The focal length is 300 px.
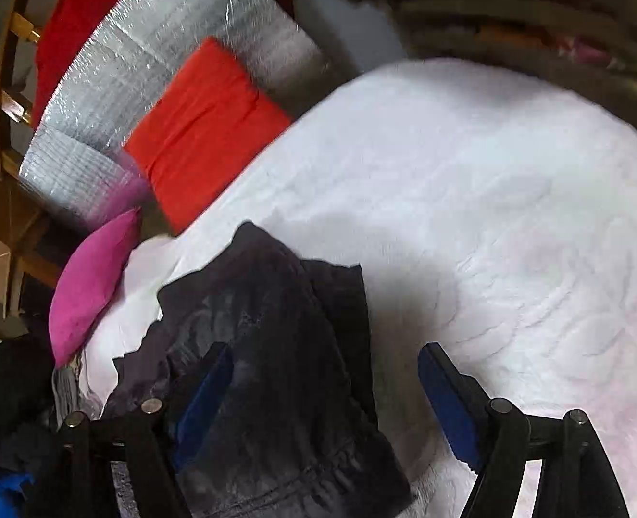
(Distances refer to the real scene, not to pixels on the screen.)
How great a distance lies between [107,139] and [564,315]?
3.494 ft

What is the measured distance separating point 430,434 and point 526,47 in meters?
0.646

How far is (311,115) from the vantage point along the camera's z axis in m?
0.503

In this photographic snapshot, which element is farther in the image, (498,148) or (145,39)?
(145,39)

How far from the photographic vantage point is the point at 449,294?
194 millimetres

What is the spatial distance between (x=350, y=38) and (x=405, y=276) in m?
0.802

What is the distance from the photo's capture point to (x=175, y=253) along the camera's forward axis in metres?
0.578

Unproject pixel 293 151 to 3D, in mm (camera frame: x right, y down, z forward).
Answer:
(-41, -177, 465)

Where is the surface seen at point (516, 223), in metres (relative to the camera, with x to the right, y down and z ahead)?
(0.147, -0.027, 0.184)

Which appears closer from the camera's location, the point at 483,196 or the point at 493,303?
the point at 493,303

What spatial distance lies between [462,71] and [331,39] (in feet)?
1.784

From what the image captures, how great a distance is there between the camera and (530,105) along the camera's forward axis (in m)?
0.222

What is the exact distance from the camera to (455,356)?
0.558 ft

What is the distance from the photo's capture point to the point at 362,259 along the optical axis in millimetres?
258

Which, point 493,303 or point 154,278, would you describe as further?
point 154,278

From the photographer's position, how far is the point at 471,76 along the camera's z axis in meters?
0.298

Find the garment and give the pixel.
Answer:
(279, 382)

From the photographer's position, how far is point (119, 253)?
62.0 cm
